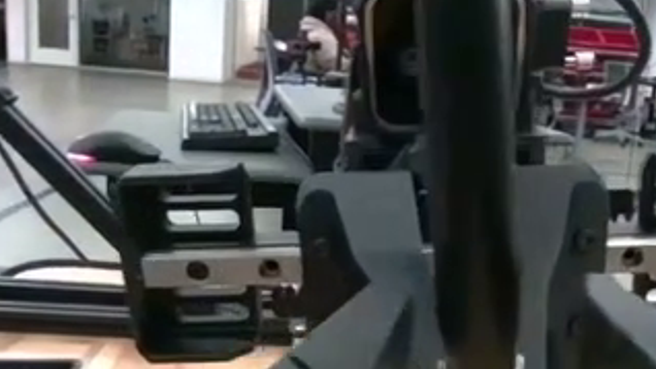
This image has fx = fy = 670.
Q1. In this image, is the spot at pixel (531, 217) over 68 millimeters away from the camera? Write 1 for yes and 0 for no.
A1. 1

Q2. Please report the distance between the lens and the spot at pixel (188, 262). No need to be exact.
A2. Approximately 194 millimeters

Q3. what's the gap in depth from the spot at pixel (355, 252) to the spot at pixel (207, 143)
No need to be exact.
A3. Approximately 979 millimeters

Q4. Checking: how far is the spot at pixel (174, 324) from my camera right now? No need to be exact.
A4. Approximately 212 millimeters

